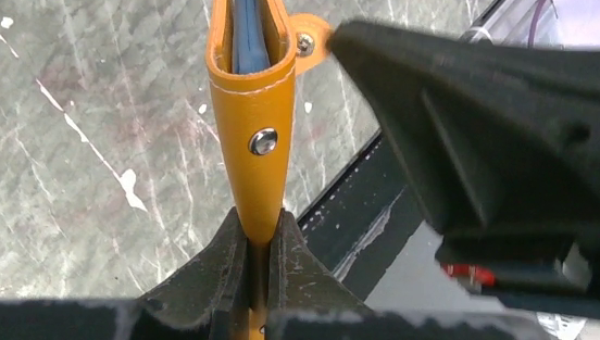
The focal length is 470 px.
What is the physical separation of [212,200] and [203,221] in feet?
0.06

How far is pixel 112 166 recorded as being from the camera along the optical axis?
327mm

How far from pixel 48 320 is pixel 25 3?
32.1cm

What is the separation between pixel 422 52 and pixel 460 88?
0.057 ft

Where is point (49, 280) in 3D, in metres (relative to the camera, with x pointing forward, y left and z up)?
(0.307, 0.167, -0.074)

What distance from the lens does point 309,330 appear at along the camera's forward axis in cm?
3.2

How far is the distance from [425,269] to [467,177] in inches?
16.73

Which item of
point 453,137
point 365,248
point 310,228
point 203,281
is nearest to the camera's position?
point 203,281

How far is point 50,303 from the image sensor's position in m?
0.03

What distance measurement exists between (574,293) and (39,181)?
0.30 metres

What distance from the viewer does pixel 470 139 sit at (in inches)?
5.81

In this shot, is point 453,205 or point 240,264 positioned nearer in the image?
point 240,264

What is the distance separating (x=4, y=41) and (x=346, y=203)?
0.32 metres

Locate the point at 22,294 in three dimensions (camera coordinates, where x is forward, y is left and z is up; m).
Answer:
(0.297, 0.179, -0.081)

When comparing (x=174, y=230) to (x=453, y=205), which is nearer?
(x=453, y=205)

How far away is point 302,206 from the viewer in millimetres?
436

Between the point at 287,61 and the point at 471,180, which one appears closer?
the point at 287,61

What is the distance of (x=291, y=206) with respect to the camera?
42.8 cm

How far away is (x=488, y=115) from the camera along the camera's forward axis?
130mm

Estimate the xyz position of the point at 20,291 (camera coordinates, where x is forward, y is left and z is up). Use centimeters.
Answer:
(29.6, 18.1, -7.8)

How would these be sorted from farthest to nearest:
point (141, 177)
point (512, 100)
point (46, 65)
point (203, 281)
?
point (141, 177)
point (46, 65)
point (512, 100)
point (203, 281)

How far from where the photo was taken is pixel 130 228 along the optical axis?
1.112 ft

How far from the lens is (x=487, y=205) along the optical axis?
15.1 cm
